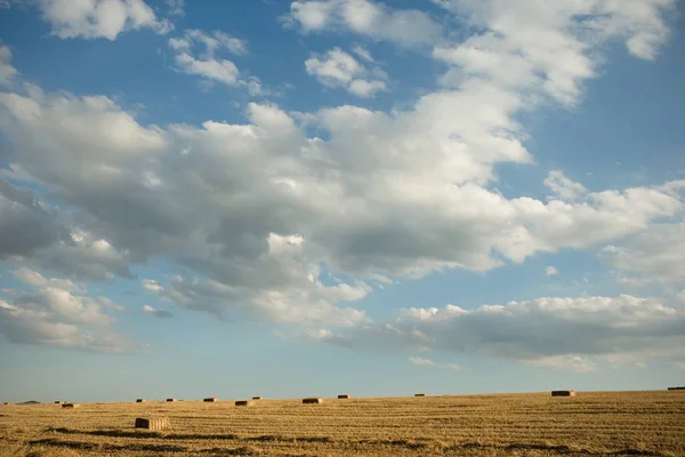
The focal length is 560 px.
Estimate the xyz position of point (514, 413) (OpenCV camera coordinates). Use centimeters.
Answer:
(998, 1071, 3253)

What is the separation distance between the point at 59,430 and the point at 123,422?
4099 millimetres

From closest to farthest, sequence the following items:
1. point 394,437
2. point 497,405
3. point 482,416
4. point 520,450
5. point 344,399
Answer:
point 520,450 → point 394,437 → point 482,416 → point 497,405 → point 344,399

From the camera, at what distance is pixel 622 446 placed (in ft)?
65.7

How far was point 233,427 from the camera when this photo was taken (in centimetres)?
2975

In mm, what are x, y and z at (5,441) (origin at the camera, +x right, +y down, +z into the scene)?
(-16714, 10549, 27750)

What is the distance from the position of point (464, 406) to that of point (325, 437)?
17373mm

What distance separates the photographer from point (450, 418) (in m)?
30.9

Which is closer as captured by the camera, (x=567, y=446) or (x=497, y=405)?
(x=567, y=446)

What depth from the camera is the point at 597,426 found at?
25.2m

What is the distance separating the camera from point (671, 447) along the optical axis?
763 inches

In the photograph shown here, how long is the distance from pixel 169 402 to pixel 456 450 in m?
49.4

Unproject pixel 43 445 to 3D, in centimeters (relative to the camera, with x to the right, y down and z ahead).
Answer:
(-1446, 1048, 2712)

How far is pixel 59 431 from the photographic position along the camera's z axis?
3158 cm

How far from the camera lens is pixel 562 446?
20.3 m

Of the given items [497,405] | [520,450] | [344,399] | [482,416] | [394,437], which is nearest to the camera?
[520,450]

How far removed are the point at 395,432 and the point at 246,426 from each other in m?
9.00

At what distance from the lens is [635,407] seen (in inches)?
1250

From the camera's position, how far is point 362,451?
20844 mm

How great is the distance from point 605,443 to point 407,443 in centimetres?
732

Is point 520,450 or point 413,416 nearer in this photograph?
point 520,450

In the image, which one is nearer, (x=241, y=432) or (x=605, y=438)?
(x=605, y=438)

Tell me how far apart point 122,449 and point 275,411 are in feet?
54.8
